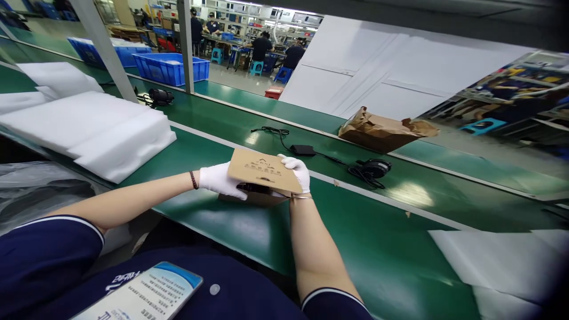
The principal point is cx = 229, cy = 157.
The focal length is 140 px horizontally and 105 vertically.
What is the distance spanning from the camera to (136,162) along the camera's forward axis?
1.456 feet

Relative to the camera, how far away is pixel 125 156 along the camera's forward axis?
1.307ft

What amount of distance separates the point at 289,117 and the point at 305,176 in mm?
1639

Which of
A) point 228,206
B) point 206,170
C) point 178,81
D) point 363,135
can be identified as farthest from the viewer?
point 178,81

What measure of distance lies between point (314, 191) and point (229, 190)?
0.391 metres

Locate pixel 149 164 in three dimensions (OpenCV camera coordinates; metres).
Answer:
(-0.290, 0.032, 0.501)

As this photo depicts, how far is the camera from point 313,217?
0.322 meters

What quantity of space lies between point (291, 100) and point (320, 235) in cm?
180.8

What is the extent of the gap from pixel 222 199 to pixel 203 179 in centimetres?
19.1

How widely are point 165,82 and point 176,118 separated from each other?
36.9 cm

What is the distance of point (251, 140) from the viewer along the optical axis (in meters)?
2.925

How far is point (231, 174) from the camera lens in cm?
27.0

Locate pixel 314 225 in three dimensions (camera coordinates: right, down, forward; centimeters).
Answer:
(19.0, 20.1, 30.9)

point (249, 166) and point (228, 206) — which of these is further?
point (228, 206)

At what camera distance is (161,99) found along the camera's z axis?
2.571ft

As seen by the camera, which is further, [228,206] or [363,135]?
[363,135]

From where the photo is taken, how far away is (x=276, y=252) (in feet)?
1.260

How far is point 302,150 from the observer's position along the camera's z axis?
0.611 meters

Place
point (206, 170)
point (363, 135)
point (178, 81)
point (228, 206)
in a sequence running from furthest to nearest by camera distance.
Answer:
point (178, 81) → point (363, 135) → point (228, 206) → point (206, 170)

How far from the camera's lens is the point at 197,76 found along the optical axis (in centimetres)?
112.0

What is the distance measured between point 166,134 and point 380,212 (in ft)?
2.788

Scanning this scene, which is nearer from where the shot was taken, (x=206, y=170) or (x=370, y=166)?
(x=206, y=170)

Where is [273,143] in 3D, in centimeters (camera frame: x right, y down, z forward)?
(24.1, -10.6, 76.8)
